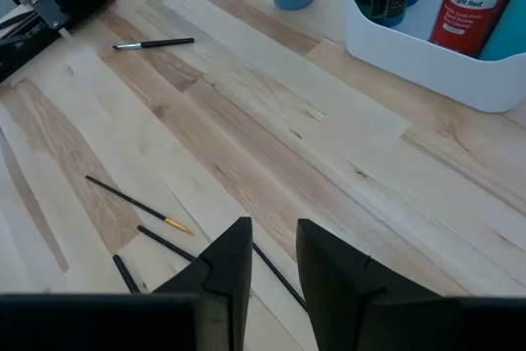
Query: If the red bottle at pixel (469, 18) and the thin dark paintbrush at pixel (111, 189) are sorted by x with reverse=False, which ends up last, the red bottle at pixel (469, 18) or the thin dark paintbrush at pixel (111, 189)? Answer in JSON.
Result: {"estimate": "the red bottle"}
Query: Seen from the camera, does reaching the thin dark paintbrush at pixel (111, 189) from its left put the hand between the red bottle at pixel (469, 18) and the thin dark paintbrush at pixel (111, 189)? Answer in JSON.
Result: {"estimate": "no"}
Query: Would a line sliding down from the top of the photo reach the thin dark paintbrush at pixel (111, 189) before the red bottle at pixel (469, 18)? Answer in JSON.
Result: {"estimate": "no"}
